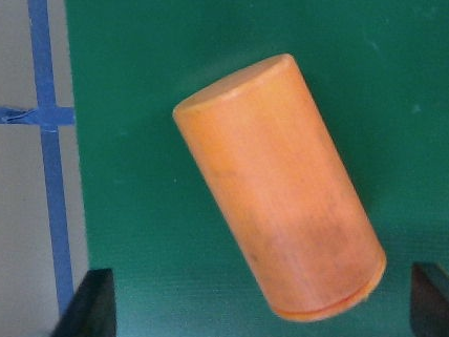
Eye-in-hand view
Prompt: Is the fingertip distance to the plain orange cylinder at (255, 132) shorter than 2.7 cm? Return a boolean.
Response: false

